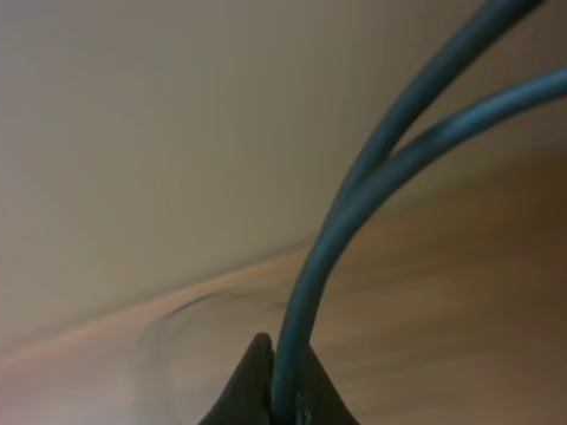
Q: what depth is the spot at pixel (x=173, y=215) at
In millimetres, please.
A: 576 millimetres, roughly.
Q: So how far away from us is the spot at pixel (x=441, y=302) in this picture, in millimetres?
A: Roughly 472 millimetres from the viewpoint.
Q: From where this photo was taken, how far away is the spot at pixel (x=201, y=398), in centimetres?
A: The depth is 49.0 centimetres.
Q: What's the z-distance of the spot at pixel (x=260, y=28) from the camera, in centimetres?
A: Looks like 43.3 centimetres.
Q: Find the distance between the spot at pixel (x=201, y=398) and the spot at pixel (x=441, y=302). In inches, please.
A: Estimated: 12.9 inches.
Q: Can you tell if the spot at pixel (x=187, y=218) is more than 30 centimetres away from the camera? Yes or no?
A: yes
